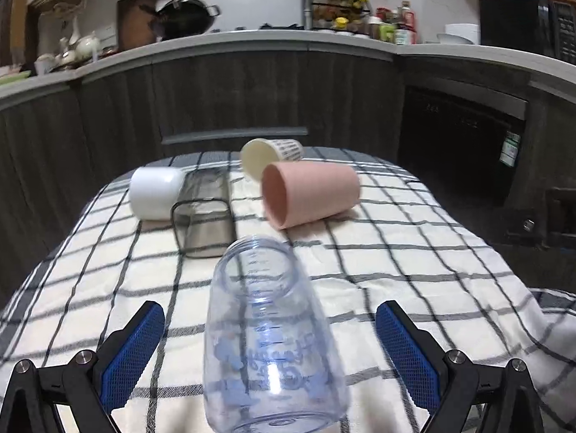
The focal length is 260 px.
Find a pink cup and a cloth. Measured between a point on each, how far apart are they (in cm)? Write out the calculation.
Pink cup: at (299, 192), depth ≈ 25.5 cm
Cloth: at (397, 246), depth ≈ 26.0 cm
Difference in the image plane ≈ 12.5 cm
Depth difference = 26.0 - 25.5 = 0.5 cm
Total distance = √(difference in the image plane² + depth difference²) = √(12.5² + 0.5²) = 12.5 cm
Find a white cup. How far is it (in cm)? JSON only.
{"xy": [155, 188], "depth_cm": 27.4}
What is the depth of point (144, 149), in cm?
95.4
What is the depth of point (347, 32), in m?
0.95
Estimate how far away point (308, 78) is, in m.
0.84
